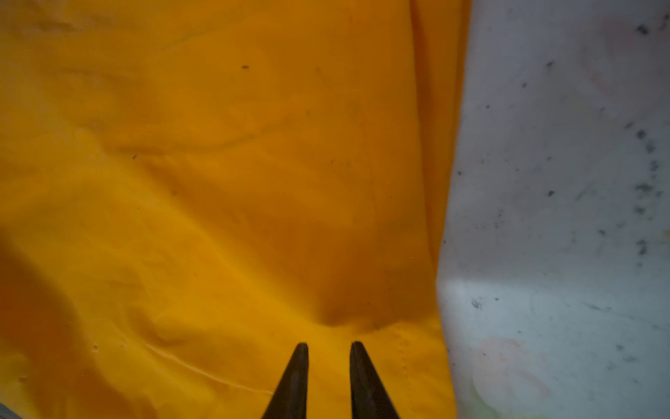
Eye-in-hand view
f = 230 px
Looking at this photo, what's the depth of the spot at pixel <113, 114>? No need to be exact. 0.12 m.
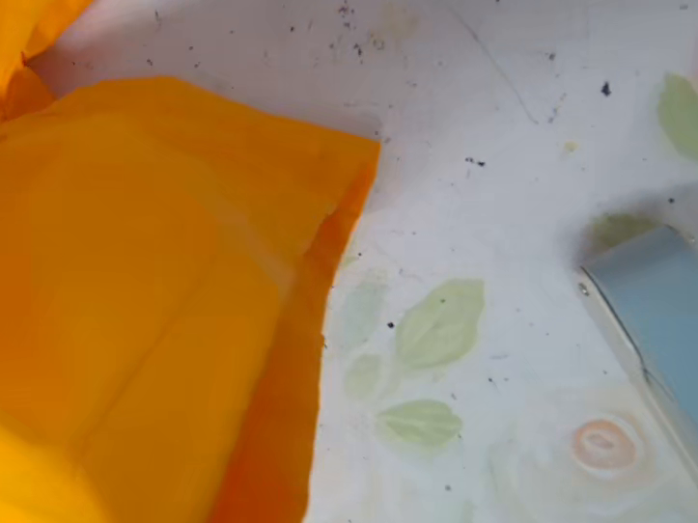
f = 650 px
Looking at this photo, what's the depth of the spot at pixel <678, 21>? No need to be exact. 0.33 m.
